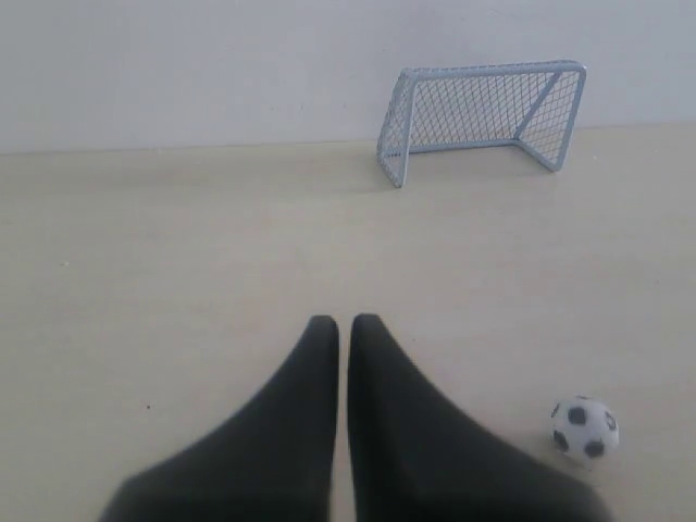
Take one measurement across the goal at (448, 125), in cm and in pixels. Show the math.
Actual size ≈ 21.4 cm
Edge pixels: (381, 129), (574, 118)
Size in pixels = √((574 − 381)² + (129 − 118)²) = 193 px
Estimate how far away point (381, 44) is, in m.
0.636
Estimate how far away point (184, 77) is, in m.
0.610
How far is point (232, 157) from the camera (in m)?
0.644
